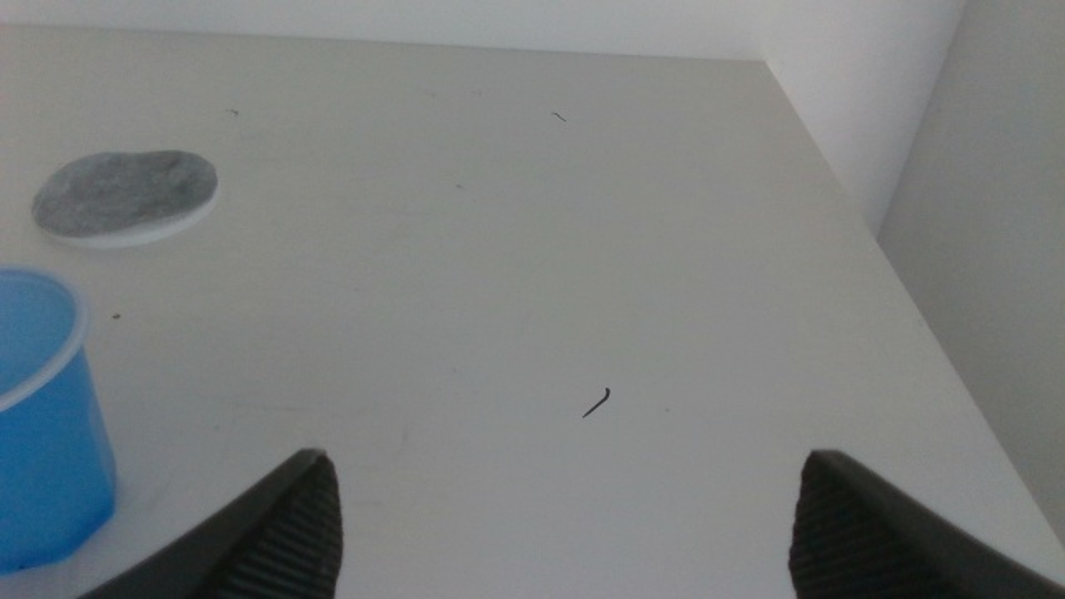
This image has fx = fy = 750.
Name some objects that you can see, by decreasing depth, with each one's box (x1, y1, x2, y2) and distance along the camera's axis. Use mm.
1. gray sponge: [32, 151, 218, 246], 394 mm
2. blue plastic cup: [0, 266, 115, 574], 216 mm

